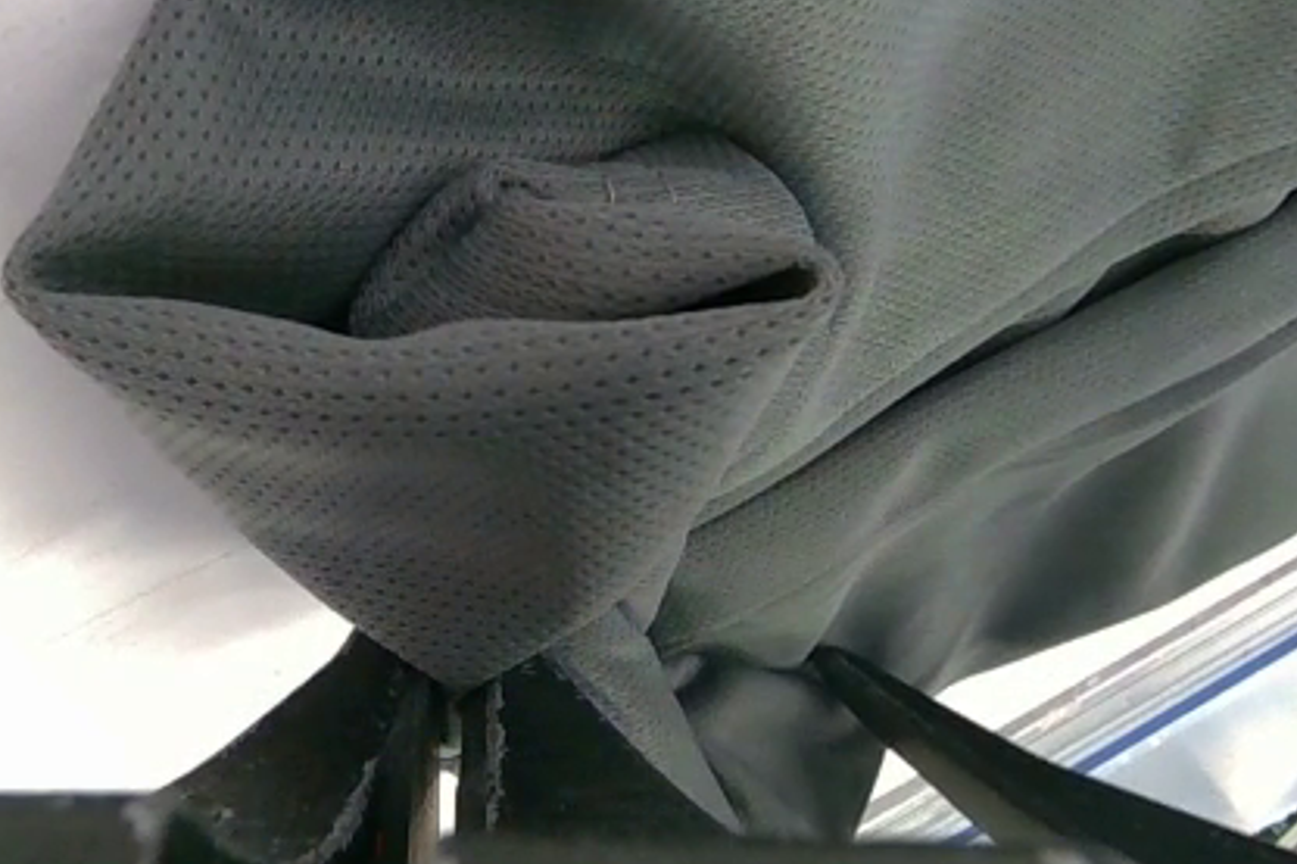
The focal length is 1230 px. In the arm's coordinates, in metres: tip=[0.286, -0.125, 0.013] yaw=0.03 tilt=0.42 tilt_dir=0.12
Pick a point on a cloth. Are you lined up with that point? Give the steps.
Cloth: at (874, 173)
Going straight down, the gripper lands at: (453, 553)
Offset right in the picture: about 0.045 m
Offset up in the picture: about 0.050 m
Picture right, in the arm's axes = (cos(yaw), sin(yaw)) = (cos(0.03), sin(0.03)) = (1.000, 0.030)
Picture up, in the arm's axes = (-sin(yaw), cos(yaw)) = (-0.030, 1.000)
Move = offset right * picture right + offset up * picture up = 0.045 * (1.000, 0.030) + 0.050 * (-0.030, 1.000) = (0.043, 0.051) m
Goal = tip + move = (0.286, -0.125) + (0.043, 0.051) = (0.329, -0.074) m
Length of the move = sqrt(0.043^2 + 0.051^2) = 0.067 m
Lined up (within 0.02 m)? 0.067 >= 0.02, so no
